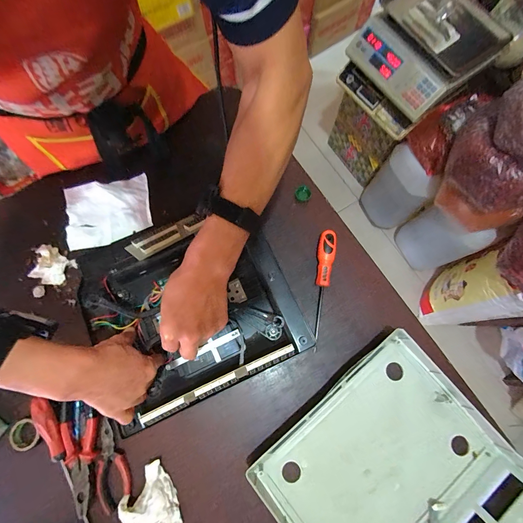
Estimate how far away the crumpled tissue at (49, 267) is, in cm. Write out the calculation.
Edge pixels: (38, 247), (77, 268)
Actual span across the view ~ 8.3 cm
Span in the image = sqrt((77 - 38)**2 + (268 - 247)**2) = 44 px
Focal length ~ 290 px
Depth = focal length * actual span / span in the image = 290 * 8.3 / 44 = 54.7 cm
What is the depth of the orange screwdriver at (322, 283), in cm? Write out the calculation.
Edge pixels: (324, 231), (315, 342)
Actual span across the view ~ 20.6 cm
Span in the image = sqrt((324 - 315)**2 + (342 - 231)**2) = 111 px
Depth = focal length * actual span / span in the image = 290 * 20.6 / 111 = 53.8 cm
